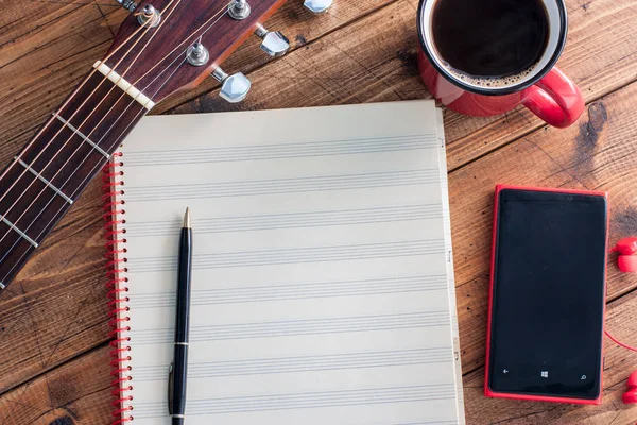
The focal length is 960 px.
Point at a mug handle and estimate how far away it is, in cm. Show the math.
Pixel: (554, 99)
Opposite edges: (531, 86), (581, 114)
Size in pixels = √((581 - 531)² + (114 - 86)²) = 57 px
True size ≈ 3.3 cm
Distance from the camera = focal length · true size / size in pixels = 960 · 3.3 / 57 = 55.6 cm
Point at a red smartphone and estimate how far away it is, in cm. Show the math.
Pixel: (548, 295)
Opposite edges: (544, 400), (552, 189)
Size in pixels = √((552 - 544)² + (400 - 189)²) = 211 px
True size ≈ 12.7 cm
Distance from the camera = focal length · true size / size in pixels = 960 · 12.7 / 211 = 57.8 cm
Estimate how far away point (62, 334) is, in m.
0.588
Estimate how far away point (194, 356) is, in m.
0.578
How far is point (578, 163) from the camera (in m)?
0.599
